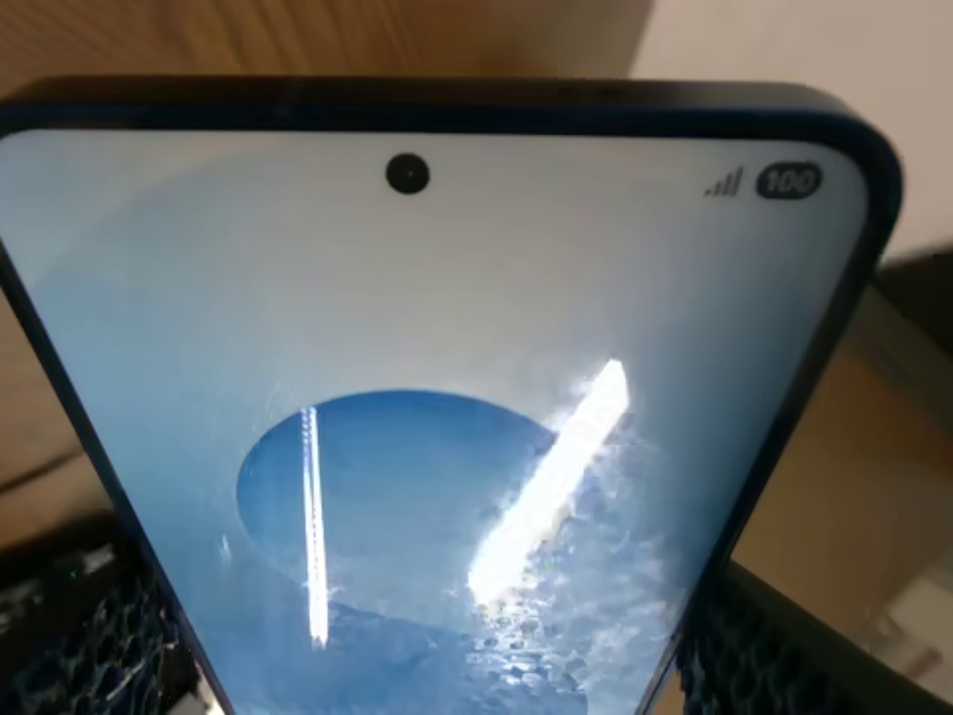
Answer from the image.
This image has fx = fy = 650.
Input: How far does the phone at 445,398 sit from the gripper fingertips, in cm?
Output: 4.2 cm.
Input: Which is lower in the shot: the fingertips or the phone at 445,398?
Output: The fingertips.
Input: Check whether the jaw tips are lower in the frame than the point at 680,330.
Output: Yes.
